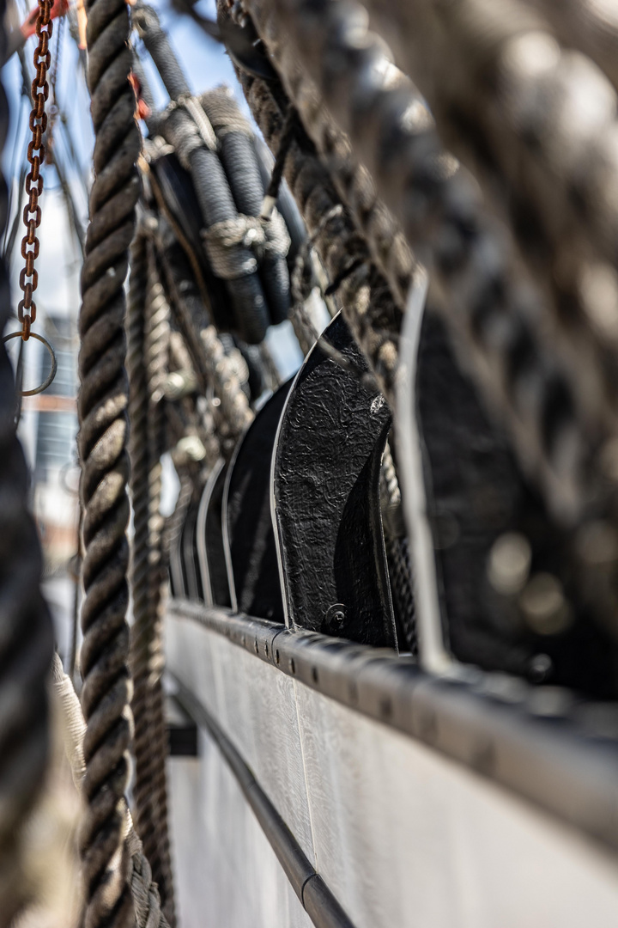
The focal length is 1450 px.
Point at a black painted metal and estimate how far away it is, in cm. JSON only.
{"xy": [334, 497], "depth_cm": 161.8}
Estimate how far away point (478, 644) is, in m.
1.11
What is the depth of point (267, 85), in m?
1.66
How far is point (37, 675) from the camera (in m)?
1.01
